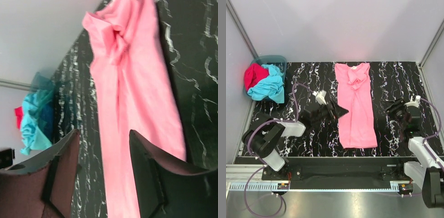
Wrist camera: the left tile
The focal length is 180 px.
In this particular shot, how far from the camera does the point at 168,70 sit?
29.2 cm

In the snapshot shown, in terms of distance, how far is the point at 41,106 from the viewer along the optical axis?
2.422ft

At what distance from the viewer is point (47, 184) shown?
68 mm

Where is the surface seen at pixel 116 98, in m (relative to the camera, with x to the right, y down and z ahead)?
(0.016, -0.022, 0.376)

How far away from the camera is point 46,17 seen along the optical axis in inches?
22.44

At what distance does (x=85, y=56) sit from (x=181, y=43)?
0.368 metres

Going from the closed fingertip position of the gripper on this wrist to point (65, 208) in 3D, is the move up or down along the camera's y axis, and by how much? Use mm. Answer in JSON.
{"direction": "down", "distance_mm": 34}

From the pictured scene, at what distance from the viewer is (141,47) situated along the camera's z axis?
340mm

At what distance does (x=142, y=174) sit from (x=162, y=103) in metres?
0.199

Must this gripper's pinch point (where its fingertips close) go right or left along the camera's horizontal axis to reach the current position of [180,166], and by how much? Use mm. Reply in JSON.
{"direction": "right", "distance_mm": 34}

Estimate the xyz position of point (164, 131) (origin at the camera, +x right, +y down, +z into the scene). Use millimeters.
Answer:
(84, 34, 272)

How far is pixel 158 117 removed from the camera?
0.284m

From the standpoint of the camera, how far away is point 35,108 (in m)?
0.722

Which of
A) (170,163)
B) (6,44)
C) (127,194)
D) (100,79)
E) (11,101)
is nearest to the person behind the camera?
(170,163)

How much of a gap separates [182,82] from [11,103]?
34.22 inches

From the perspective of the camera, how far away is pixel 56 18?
582 millimetres

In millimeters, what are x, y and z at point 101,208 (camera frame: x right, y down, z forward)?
(-17, 224, 395)

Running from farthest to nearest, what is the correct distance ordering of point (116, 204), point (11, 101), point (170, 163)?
point (11, 101), point (116, 204), point (170, 163)

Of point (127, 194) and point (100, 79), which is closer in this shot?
point (127, 194)

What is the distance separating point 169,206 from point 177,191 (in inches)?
0.61

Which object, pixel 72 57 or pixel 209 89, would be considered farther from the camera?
pixel 72 57

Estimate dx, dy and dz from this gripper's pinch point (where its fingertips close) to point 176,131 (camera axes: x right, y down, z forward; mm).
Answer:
(101, 11, 107)

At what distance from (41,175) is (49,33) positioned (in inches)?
26.37

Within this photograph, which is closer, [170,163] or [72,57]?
[170,163]

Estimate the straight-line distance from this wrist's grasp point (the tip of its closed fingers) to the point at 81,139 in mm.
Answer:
383

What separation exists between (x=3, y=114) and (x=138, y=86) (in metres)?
0.772

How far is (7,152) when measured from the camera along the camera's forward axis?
38.0 cm
